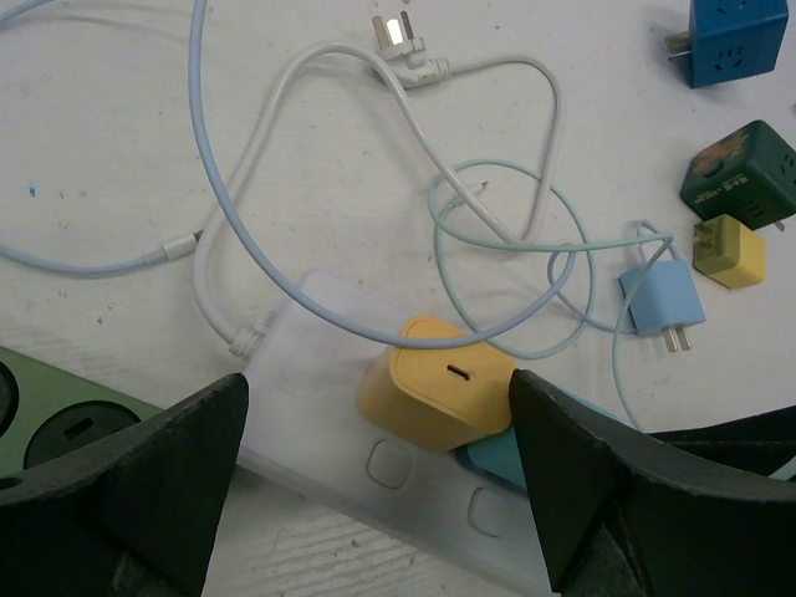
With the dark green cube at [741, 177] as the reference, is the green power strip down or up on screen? down
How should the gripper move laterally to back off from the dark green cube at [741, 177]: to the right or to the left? left
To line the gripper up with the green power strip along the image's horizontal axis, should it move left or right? left
